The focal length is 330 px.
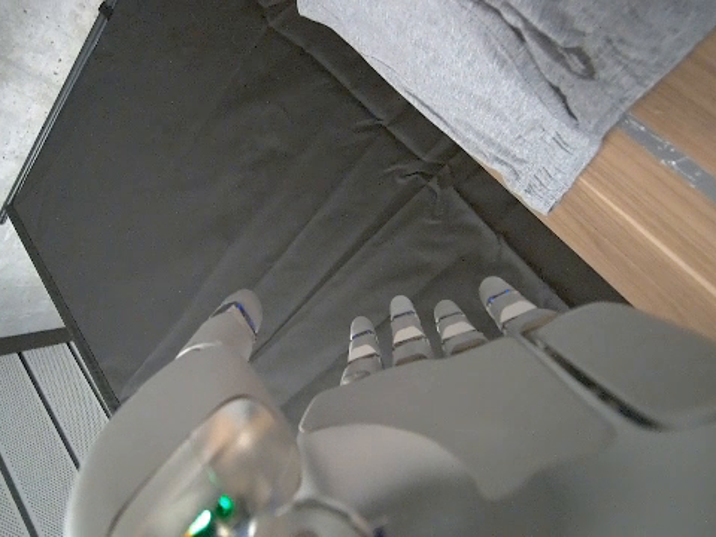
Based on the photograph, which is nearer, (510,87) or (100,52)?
(510,87)

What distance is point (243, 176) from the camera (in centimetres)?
58.2

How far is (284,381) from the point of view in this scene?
1.789 ft

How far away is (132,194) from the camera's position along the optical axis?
64.8 cm

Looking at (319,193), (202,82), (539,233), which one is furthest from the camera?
(202,82)

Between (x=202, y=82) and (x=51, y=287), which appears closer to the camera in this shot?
(x=202, y=82)

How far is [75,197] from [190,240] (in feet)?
1.18

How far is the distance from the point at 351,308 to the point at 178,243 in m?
0.37

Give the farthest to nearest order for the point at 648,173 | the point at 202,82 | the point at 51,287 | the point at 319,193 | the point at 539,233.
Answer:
the point at 51,287, the point at 202,82, the point at 319,193, the point at 539,233, the point at 648,173

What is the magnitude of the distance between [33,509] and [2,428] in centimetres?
29.9

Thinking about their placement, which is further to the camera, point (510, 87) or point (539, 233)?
point (539, 233)

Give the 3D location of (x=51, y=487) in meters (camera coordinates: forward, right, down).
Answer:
(0.983, -1.066, 0.700)

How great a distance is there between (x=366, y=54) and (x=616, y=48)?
34.7 cm

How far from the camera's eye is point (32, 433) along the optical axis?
1.04 metres

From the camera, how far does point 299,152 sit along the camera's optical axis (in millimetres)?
560

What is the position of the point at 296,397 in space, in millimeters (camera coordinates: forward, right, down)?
(539, -106, 200)

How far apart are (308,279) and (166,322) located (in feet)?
1.04

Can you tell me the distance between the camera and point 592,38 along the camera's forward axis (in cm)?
18.0

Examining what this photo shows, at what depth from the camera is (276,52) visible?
0.58 meters

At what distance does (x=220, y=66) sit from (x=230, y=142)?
0.452 ft

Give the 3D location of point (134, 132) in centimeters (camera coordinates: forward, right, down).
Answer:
(65.3, -47.4, -26.7)

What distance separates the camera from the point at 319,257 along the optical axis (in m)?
0.54

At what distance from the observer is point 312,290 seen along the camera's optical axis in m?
0.54
